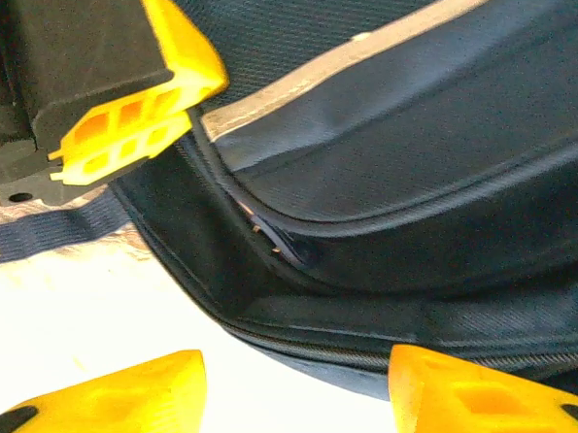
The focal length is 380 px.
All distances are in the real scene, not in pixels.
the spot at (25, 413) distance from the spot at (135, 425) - 21 mm
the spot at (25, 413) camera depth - 63 mm
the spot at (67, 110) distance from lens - 80 mm
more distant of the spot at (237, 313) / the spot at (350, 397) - the spot at (350, 397)
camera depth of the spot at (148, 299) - 218 mm
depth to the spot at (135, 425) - 59 mm
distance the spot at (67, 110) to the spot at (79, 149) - 13 mm
